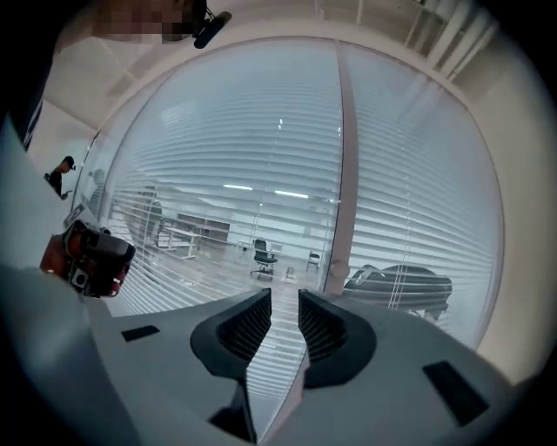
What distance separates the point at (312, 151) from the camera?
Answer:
Around 0.241 m
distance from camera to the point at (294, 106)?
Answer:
Around 0.259 m
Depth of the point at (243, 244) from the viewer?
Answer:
Around 0.241 m
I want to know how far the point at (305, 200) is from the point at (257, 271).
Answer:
Around 0.156 m
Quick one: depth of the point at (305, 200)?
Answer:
Around 0.233 m
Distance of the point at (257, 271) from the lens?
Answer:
Around 0.232 m
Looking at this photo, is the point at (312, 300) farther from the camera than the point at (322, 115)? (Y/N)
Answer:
N
